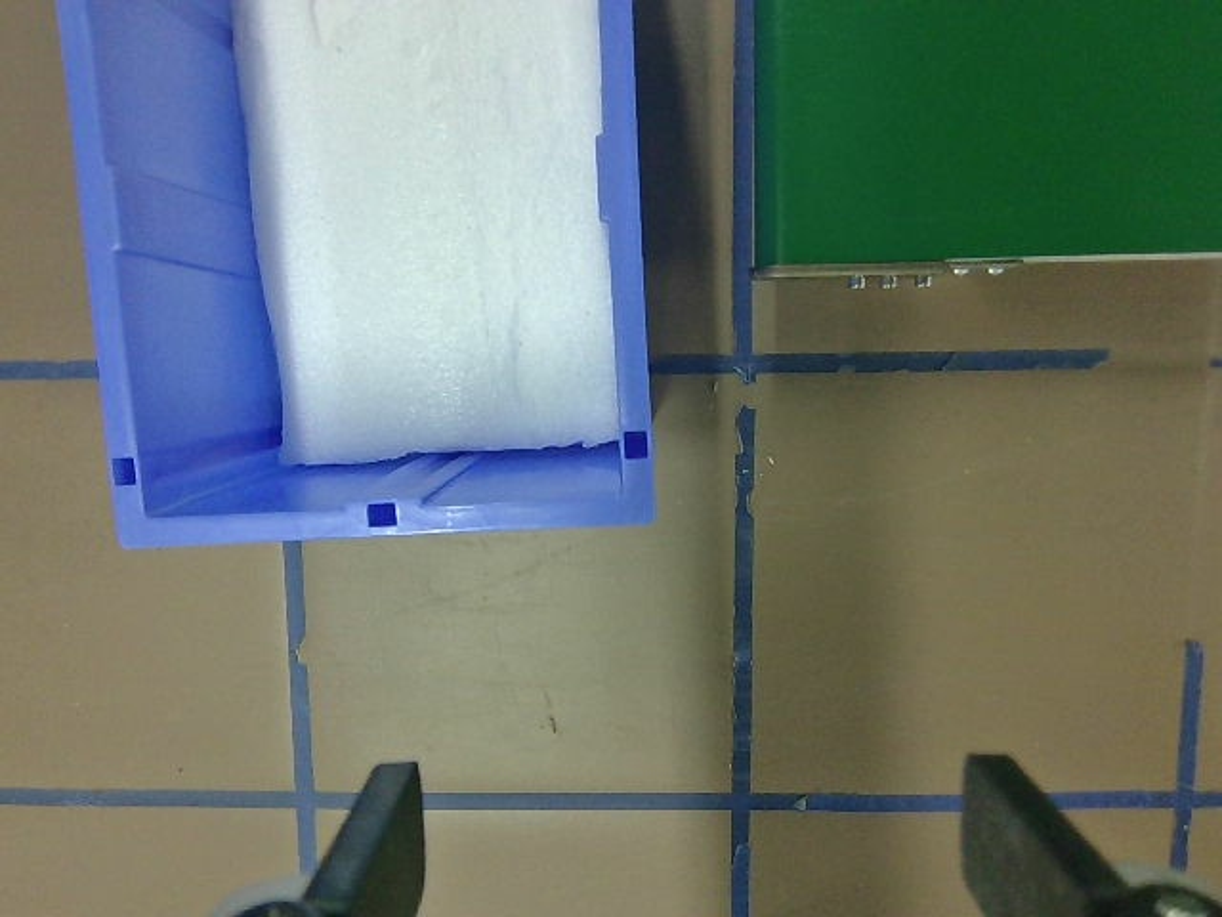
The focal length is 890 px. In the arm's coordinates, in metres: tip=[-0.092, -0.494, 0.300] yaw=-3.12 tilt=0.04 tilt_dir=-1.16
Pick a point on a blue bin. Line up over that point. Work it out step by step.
Blue bin: at (180, 316)
Spot straight below the gripper: (653, 525)
Offset right in the image: about -0.191 m
Offset up in the image: about 0.104 m
Image right, in the arm's axes = (cos(yaw), sin(yaw)) = (cos(-3.12), sin(-3.12)) = (-1.000, -0.022)
Image up, in the arm's axes = (-sin(yaw), cos(yaw)) = (0.022, -1.000)
Move = offset right * image right + offset up * image up = -0.191 * (-1.000, -0.022) + 0.104 * (0.022, -1.000) = (0.193, -0.100) m
Target = tip + move = (-0.092, -0.494) + (0.193, -0.100) = (0.101, -0.594) m
Length of the move = sqrt(0.193^2 + (-0.100)^2) = 0.217 m
Already lined up (within 0.02 m)? 0.217 >= 0.02, so no
